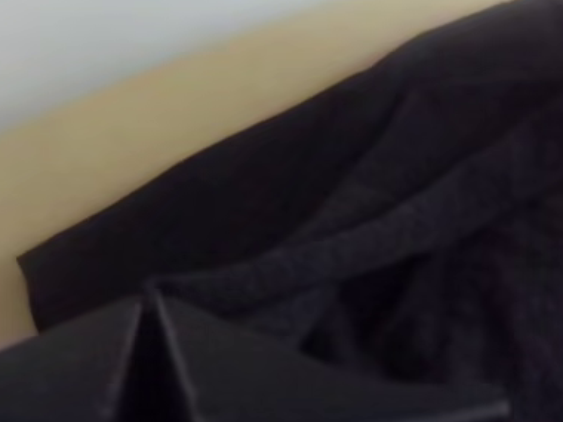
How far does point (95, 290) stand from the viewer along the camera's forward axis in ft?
0.72

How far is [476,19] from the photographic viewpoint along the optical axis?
31.4 cm

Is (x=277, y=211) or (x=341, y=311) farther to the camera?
(x=277, y=211)

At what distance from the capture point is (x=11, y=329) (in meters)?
0.21

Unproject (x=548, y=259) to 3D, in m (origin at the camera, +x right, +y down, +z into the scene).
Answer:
(0.122, 0.023, 0.206)

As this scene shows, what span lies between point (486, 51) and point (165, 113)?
0.21 metres

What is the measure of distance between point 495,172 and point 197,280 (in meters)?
0.15

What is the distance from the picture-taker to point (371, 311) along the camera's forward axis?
20.6cm

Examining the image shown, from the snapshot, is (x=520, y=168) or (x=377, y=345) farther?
(x=520, y=168)

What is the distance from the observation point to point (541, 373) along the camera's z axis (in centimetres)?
17.8

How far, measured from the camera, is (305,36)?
0.36 meters

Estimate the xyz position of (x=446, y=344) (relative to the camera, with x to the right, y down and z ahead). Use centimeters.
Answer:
(6.8, 5.2, 19.3)

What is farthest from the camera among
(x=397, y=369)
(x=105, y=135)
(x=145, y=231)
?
(x=105, y=135)

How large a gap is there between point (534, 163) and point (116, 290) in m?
0.21

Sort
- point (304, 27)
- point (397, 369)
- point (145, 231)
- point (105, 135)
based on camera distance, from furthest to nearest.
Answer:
1. point (304, 27)
2. point (105, 135)
3. point (145, 231)
4. point (397, 369)

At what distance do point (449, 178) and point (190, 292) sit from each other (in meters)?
0.13

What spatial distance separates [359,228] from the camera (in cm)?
22.1

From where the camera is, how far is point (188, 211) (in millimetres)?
241

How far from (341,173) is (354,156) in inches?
0.52

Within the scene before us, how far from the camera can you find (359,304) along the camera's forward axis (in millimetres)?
208

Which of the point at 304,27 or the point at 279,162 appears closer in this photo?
the point at 279,162

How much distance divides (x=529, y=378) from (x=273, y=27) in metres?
0.30

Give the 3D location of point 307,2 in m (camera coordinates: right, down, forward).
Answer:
(0.036, -0.219, 0.514)
